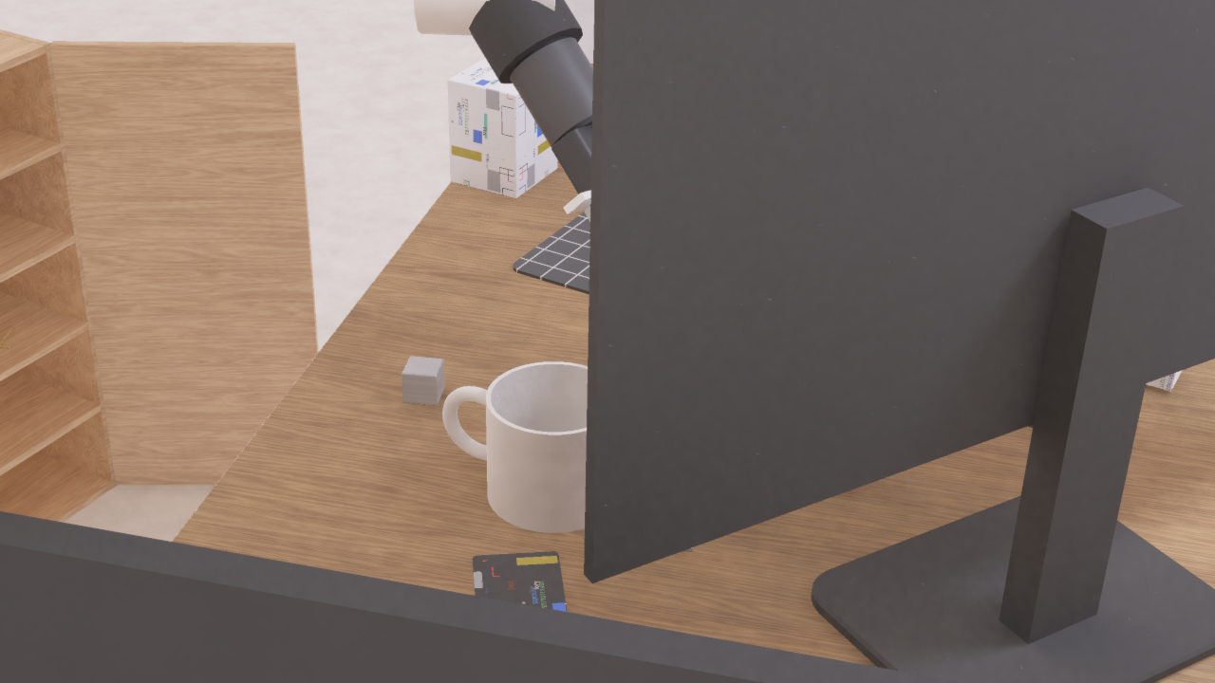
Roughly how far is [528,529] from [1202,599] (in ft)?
1.365

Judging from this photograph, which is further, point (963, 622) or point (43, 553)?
point (963, 622)

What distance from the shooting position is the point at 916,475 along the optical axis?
3.798 ft

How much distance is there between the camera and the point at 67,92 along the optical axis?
2206mm

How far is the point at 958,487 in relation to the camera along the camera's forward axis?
1.147 meters

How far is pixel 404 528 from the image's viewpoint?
1.094 metres

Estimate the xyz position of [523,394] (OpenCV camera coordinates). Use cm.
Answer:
(-5.6, 3.5, 113.3)

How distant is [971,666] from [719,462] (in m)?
0.252

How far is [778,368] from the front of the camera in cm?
81.7

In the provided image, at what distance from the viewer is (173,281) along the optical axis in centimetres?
235.1

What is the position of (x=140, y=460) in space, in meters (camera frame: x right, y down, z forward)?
(-0.682, 0.174, 2.499)

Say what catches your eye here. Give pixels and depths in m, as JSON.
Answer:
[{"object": "mug", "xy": [527, 459], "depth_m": 1.068}, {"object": "cube", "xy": [423, 380], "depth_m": 1.210}]

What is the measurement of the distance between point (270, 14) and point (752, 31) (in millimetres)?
3720

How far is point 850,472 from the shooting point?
2.889 feet

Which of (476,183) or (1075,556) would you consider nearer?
(1075,556)

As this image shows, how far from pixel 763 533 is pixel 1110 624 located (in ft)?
0.720

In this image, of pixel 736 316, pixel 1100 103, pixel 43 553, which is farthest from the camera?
pixel 1100 103

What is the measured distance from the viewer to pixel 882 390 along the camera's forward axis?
864 mm
